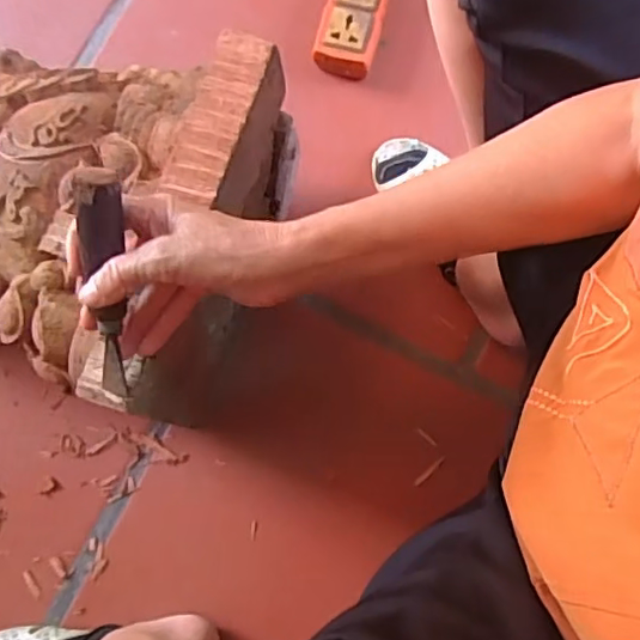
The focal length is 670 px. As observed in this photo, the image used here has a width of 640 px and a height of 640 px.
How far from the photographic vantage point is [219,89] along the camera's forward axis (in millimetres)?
511

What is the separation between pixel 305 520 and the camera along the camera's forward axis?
2.101 ft

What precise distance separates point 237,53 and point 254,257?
0.204m

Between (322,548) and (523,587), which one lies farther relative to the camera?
(322,548)

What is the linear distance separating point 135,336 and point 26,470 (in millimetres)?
304

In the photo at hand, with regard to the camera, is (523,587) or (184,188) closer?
(523,587)

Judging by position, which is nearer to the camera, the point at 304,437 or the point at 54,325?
the point at 54,325

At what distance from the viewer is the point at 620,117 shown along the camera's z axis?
0.362 meters

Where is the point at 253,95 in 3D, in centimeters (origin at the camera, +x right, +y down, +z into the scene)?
(-4.8, -16.4, 50.8)

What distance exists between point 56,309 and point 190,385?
4.81 inches

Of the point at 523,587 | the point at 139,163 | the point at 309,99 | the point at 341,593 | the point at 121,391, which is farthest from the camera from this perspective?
the point at 309,99

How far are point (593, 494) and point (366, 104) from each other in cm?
54.3

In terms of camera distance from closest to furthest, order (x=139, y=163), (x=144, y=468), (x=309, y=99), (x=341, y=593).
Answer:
(x=139, y=163)
(x=341, y=593)
(x=144, y=468)
(x=309, y=99)

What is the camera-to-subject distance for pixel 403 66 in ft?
2.406

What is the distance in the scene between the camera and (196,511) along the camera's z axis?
66.1 cm

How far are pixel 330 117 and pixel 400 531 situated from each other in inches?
17.31

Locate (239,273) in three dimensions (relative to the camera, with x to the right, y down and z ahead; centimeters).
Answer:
(-4.5, -2.6, 39.3)

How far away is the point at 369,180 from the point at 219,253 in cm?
38.2

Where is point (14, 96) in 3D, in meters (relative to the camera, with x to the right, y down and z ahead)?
(-0.235, -0.173, 0.554)

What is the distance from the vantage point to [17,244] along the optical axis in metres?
0.515

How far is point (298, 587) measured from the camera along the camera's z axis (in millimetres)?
623

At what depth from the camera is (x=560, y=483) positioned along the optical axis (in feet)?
1.066

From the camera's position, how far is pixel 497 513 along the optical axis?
0.411m
